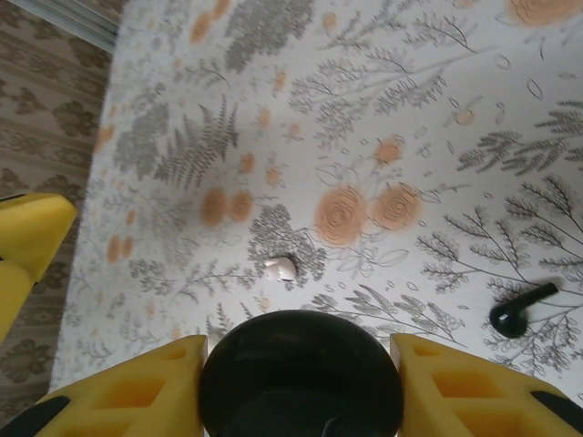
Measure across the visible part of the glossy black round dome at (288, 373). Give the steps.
Physical size ≈ 4.3 cm
Edges: (202, 373), (397, 373)
Apparent size = 397 - 202 = 195 px
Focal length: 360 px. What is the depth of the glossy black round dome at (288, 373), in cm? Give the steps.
Depth = focal length · physical size / apparent size = 360 · 4.3 / 195 = 7.9 cm
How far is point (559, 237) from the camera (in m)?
0.164
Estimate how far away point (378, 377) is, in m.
0.074
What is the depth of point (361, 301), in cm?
22.4
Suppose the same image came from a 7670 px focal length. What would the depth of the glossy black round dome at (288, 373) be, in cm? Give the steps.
Depth = focal length · physical size / apparent size = 7670 · 4.3 / 195 = 169.1 cm
